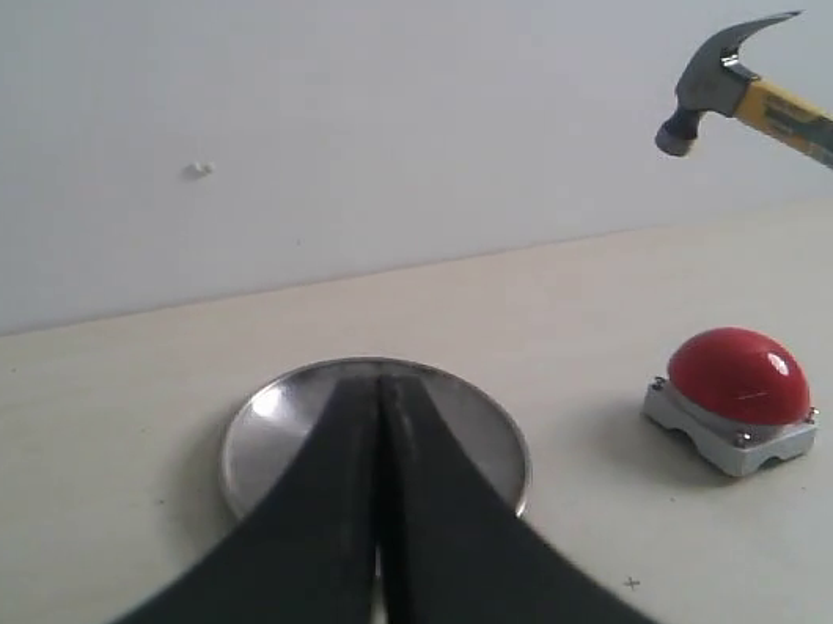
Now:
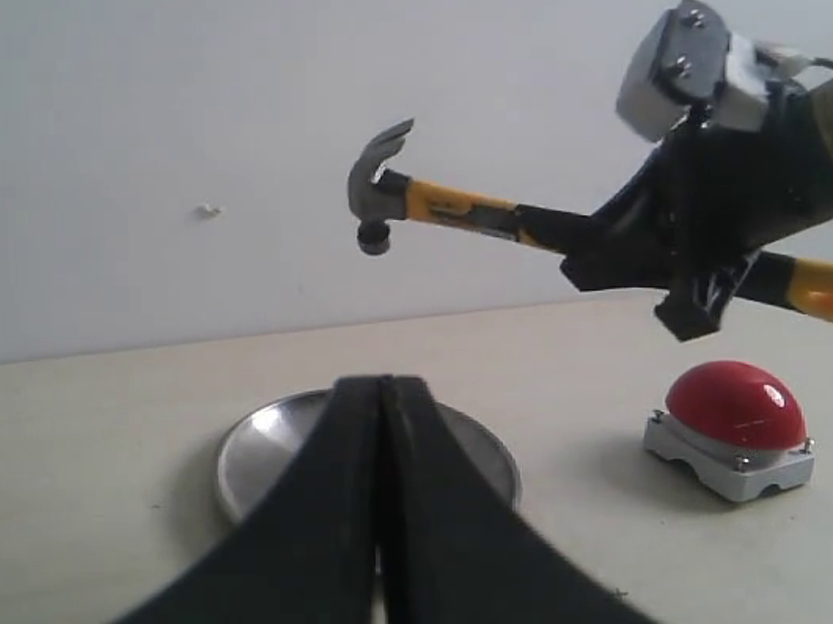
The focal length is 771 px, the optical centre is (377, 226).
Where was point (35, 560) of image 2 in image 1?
[45, 565]
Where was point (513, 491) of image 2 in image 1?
[522, 470]
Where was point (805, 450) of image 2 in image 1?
[809, 420]
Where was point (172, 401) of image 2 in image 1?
[173, 376]
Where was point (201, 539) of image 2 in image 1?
[207, 535]
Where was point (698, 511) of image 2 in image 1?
[700, 484]
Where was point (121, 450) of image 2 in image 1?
[125, 435]
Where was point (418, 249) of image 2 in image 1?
[417, 201]
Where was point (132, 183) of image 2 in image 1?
[117, 152]
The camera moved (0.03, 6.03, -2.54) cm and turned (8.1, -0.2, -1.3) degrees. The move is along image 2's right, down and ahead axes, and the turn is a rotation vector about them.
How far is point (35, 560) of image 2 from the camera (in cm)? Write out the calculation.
In image 1: (45, 565)
Lens distortion: small
Corrected for the turn = (45, 565) rotated by (-8.1, 0.2, 1.3) degrees = (13, 695)
Disparity in y = 695 − 560 = 135 px
Pixels from centre = 695 − 226 = 469 px
Depth = (focal length × move down − pixels from centre × move ahead) / disparity = (771 × 6.03 − 469 × (-2.54)) / 135 = (4649.13 − (-1191.26)) / 135 = 5840.39 / 135 = 43.3 cm
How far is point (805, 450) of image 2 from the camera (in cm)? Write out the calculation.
In image 1: (809, 420)
Lens distortion: small
Corrected for the turn = (809, 420) rotated by (-8.1, 0.2, 1.3) degrees = (828, 552)
Disparity in y = 552 − 450 = 102 px
Pixels from centre = 552 − 226 = 326 px
Depth = (focal length × move down − pixels from centre × move ahead) / disparity = (771 × 6.03 − 326 × (-2.54)) / 102 = (4649.13 − (-828.04)) / 102 = 5477.17 / 102 = 53.7 cm
